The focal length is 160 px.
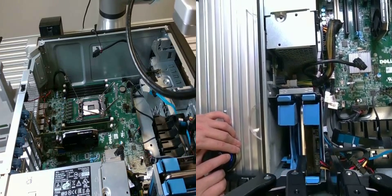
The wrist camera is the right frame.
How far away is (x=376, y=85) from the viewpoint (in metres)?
0.32

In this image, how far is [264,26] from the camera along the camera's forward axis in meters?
0.21

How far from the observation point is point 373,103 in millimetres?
292

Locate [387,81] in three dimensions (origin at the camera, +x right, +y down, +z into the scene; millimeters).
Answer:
(193, -34, 316)

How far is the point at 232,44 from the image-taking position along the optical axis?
0.40 meters

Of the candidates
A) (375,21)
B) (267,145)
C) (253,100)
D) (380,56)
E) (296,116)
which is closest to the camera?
(267,145)

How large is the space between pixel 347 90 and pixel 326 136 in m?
0.12

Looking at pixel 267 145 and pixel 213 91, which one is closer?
pixel 267 145

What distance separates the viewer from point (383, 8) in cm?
25.6

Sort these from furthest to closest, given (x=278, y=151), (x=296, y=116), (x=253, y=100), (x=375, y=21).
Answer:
1. (x=253, y=100)
2. (x=375, y=21)
3. (x=278, y=151)
4. (x=296, y=116)

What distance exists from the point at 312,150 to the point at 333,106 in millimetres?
99

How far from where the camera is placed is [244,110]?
0.39m

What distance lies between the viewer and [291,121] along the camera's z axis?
207mm

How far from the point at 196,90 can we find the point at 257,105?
0.16 meters

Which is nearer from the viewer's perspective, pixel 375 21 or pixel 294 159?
pixel 294 159

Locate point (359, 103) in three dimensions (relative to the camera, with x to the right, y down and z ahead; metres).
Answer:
(0.136, 0.011, 0.323)

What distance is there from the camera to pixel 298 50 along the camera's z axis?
0.706ft

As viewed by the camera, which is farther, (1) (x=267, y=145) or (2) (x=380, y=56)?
(2) (x=380, y=56)

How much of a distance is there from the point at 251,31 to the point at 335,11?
0.20 metres

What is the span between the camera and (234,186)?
1.151 feet

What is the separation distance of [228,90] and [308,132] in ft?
0.88

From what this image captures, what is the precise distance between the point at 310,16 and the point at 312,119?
0.424 feet

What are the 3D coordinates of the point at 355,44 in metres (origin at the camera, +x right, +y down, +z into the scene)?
(0.129, -0.113, 0.329)
